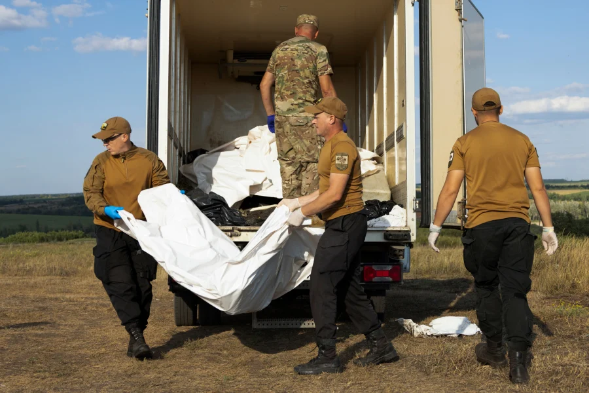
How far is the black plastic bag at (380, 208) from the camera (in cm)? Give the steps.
Edge pixels: (365, 211), (396, 203)
Actual size ≈ 28.2 cm
Apparent size = √((396 - 365)² + (211 - 203)²) = 32 px
Focal length ≈ 680 px
Distance from the camera = focal length · actual size / apparent size = 680 · 28.2 / 32 = 599.2 cm
